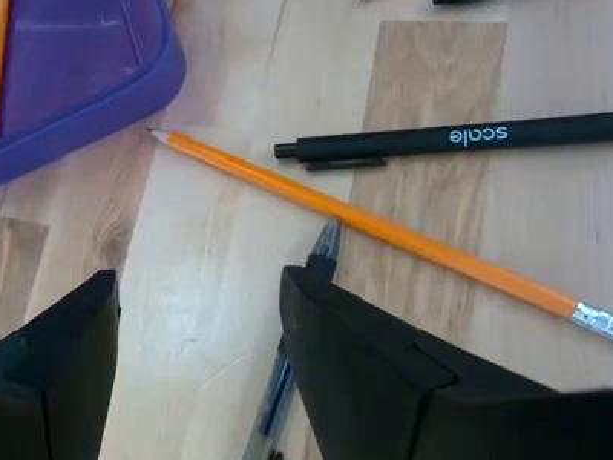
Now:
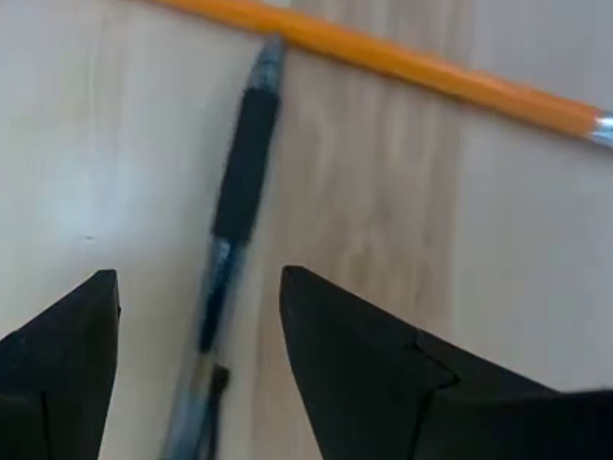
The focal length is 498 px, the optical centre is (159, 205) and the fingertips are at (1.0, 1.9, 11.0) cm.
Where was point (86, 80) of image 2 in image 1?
[204, 232]
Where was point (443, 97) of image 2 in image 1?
[458, 275]
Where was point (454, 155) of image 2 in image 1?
[466, 318]
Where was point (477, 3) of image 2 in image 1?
[486, 212]
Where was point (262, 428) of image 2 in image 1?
out of view
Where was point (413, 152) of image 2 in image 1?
[434, 310]
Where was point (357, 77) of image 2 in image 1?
[394, 253]
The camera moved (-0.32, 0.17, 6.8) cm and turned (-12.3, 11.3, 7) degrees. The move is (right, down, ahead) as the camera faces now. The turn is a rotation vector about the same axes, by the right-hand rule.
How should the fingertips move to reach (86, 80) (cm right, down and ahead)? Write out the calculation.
Same point in image 1: (204, 232)
Lens distortion: small
With the camera's turn undone = (204, 232) rotated by (12.3, -11.3, -7) degrees = (102, 125)
Parallax in y = 125 − 80 = 45 px
Pixels from centre = 125 − 205 = -80 px
Depth = (focal length × move down − pixels from centre × move ahead) / parallax = (498 × 0.17 − (-80) × 6.8) / 45 = (84.66 − (-544)) / 45 = 628.66 / 45 = 14.0 cm
Right of the camera = (x − centre x) × depth / focal length = (86 − 159) × 14.0 / 498 = -2.1 cm
Down from the camera = (y − centre y) × depth / focal length = (80 − 205) × 14.0 / 498 = -3.5 cm
From the fingertips = (right, down, depth) − fingertips = (-2.1, -3.5, 14.0) − (1.0, 1.9, 11.0) = (-3.1, -5.4, 3.0) cm
Between the fingers? no
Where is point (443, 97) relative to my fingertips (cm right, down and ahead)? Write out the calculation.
Same point in image 1: (458, 275)
Lens distortion: small
With the camera's turn undone = (458, 275) rotated by (12.3, -11.3, -7) degrees = (337, 138)
Parallax in x = 337 − 443 = -106 px
Pixels from centre = 337 − 159 = 178 px
Depth = (focal length × move right − pixels from centre × move ahead) / parallax = (498 × (-0.32) − 178 × 6.8) / (-106) = (-159.36 − 1210.4) / (-106) = -1369.76 / (-106) = 12.9 cm
Right of the camera = (x − centre x) × depth / focal length = (443 − 159) × 12.9 / 498 = 7.4 cm
Down from the camera = (y − centre y) × depth / focal length = (97 − 205) × 12.9 / 498 = -2.8 cm
From the fingertips = (right, down, depth) − fingertips = (7.4, -2.8, 12.9) − (1.0, 1.9, 11.0) = (6.4, -4.7, 1.9) cm
Between the fingers? no
